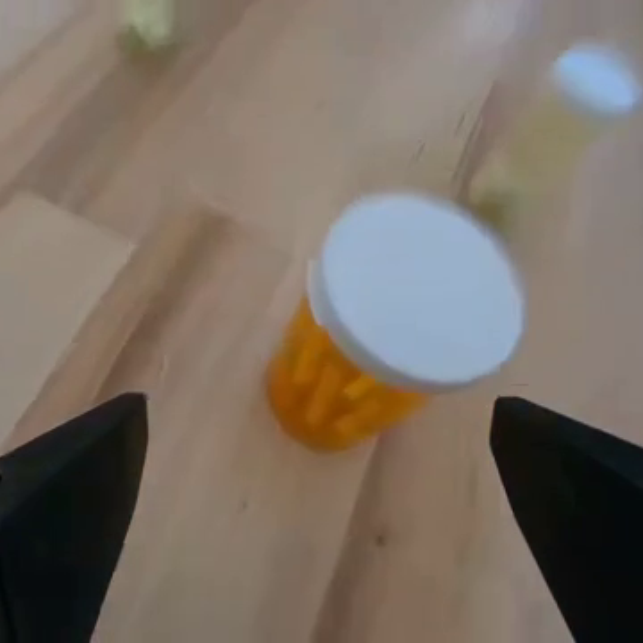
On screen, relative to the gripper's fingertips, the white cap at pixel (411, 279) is higher.
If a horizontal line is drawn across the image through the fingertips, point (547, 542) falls below it.
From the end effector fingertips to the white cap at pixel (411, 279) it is 1.4 in.
